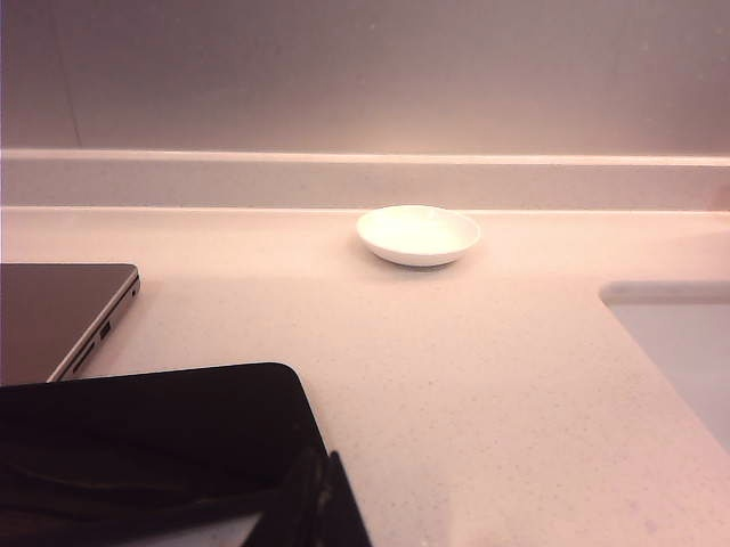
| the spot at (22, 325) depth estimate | 28 cm. |
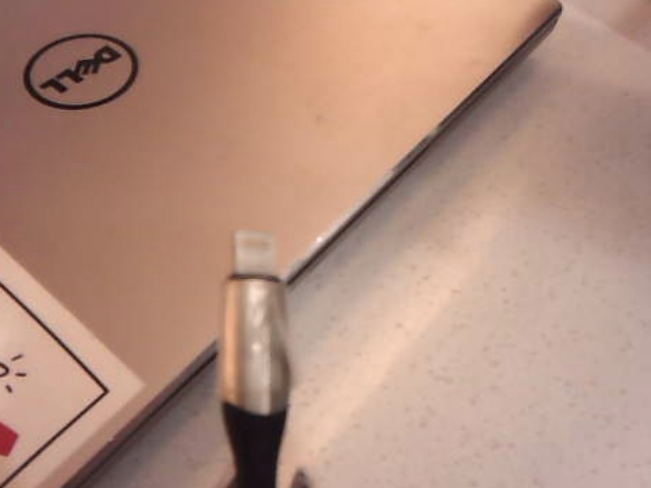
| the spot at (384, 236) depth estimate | 22 cm. |
